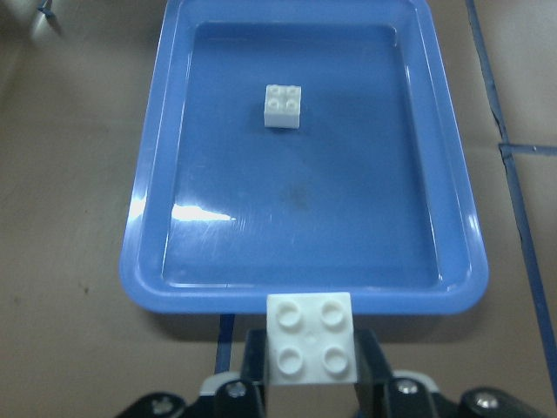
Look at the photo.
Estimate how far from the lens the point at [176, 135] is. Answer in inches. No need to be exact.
Depth: 14 inches.
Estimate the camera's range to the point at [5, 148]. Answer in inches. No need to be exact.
Around 14 inches.
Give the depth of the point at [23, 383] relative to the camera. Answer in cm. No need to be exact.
It's 27 centimetres away.
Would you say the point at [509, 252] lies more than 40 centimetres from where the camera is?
no
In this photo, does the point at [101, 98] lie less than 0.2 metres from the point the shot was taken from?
no
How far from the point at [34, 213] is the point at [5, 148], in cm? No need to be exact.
The distance is about 8 centimetres.
